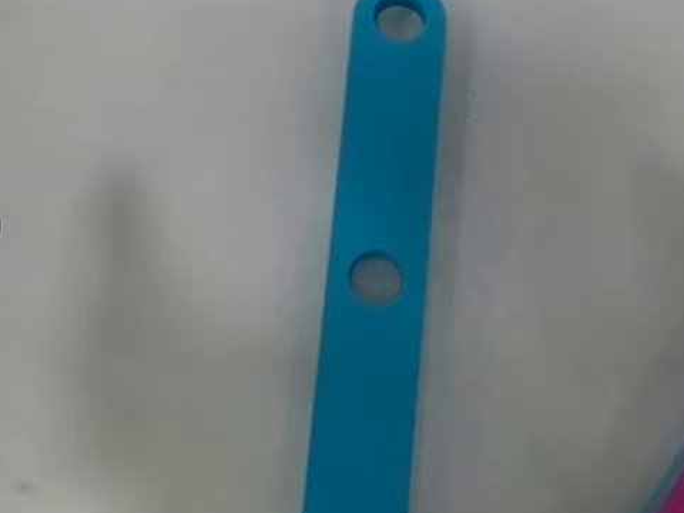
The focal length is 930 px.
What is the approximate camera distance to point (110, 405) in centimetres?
17.0

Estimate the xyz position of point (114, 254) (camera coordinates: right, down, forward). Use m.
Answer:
(-0.044, 0.000, 0.176)

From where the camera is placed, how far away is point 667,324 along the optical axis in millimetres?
178

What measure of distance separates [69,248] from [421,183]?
6.8 cm

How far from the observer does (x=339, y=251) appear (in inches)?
6.69

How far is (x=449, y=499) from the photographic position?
0.554 feet

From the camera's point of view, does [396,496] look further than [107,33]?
No

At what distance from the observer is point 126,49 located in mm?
185

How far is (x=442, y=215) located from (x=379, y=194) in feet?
0.05

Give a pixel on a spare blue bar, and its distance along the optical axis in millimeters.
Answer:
(372,298), 173 millimeters

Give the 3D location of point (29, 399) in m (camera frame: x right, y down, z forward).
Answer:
(-0.058, 0.027, 0.169)

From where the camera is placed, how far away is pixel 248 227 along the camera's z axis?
178 millimetres

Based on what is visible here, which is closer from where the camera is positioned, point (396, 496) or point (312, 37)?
point (396, 496)

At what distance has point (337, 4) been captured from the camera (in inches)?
7.44

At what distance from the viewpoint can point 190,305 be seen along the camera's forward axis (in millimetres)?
174

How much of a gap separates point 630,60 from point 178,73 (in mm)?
90

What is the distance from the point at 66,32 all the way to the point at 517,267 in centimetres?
10.2
